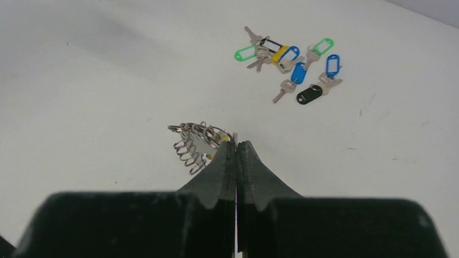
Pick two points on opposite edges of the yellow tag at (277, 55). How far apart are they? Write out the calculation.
Real size ≈ 4.2 cm
Edges: (272, 63), (285, 45)
Size in the image = √((285 - 272)² + (63 - 45)²) = 22 px
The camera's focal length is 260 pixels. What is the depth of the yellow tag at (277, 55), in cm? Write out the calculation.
Depth = focal length · real size / size in the image = 260 · 4.2 / 22 = 49.6 cm
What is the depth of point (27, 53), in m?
0.471
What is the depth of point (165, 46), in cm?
48.4
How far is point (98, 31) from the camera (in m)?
0.497
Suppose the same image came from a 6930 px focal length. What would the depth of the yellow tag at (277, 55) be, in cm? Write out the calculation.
Depth = focal length · real size / size in the image = 6930 · 4.2 / 22 = 1323.0 cm
